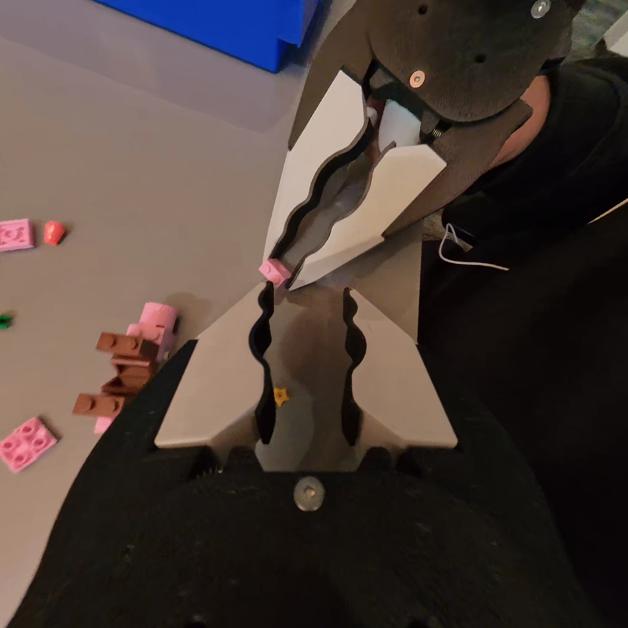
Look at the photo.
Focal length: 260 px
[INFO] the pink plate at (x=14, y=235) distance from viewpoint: 14.2 centimeters
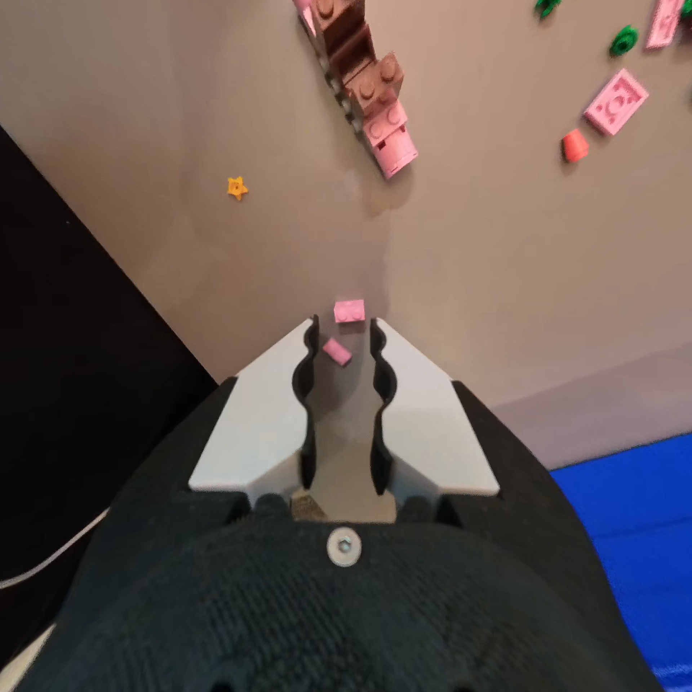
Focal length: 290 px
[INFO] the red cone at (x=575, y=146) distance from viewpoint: 12.6 centimeters
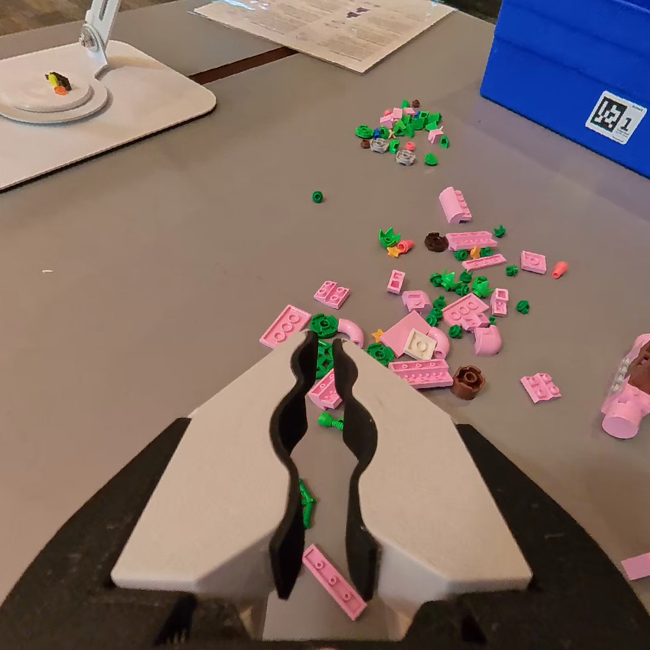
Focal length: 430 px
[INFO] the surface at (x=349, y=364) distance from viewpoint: 12.1 centimeters
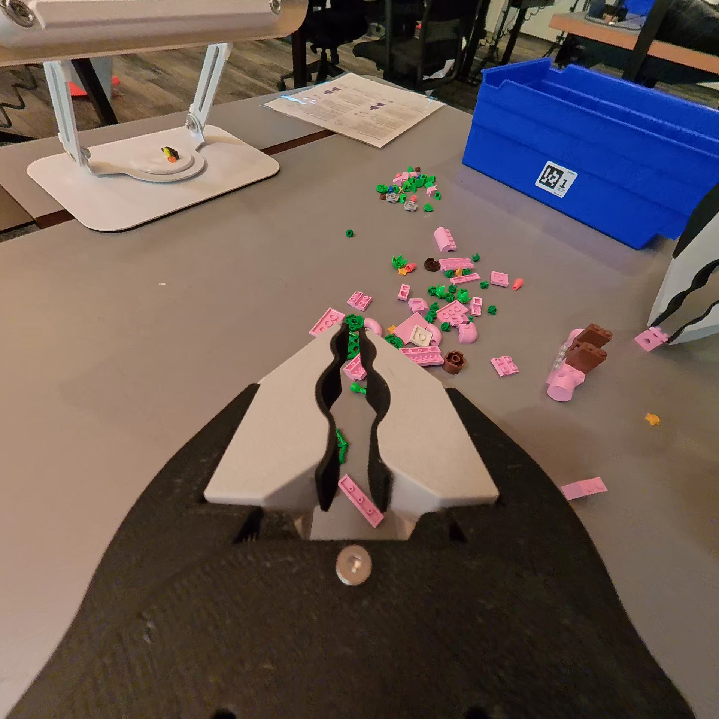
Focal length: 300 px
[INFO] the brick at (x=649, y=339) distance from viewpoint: 27.4 centimeters
